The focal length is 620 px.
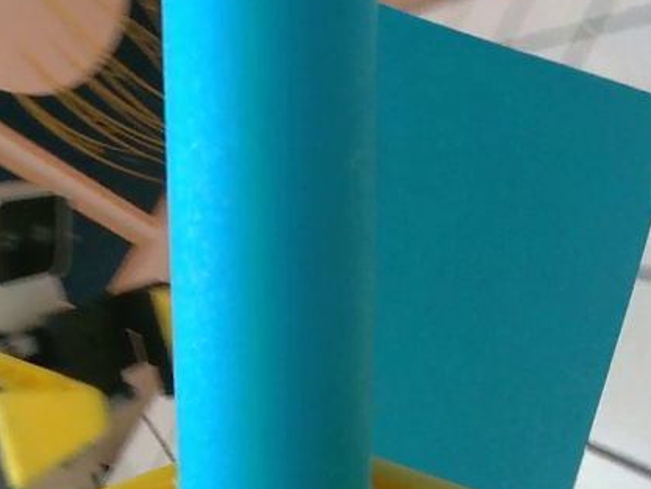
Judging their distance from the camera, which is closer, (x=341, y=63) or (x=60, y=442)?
(x=341, y=63)

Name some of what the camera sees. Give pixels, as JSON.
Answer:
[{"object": "paper", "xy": [503, 269]}]

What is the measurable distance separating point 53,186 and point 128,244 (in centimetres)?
12.0

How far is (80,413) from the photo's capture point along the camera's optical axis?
8.08 inches

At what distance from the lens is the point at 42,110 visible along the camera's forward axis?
733mm

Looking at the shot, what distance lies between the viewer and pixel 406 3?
823 mm

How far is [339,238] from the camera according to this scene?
0.047 metres

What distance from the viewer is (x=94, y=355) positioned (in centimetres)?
29.9

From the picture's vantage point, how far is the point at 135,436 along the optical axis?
0.762 meters

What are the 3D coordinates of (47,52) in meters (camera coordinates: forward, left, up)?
(0.731, 0.342, 0.237)

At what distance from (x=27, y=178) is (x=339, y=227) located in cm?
78.2

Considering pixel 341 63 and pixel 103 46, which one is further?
pixel 103 46

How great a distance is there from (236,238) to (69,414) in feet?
0.618

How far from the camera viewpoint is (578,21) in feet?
1.720

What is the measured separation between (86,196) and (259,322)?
783 mm

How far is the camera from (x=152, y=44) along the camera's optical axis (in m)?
0.789

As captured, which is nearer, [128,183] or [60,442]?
[60,442]

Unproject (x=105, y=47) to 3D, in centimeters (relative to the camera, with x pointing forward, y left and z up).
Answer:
(76.2, 28.0, 25.0)
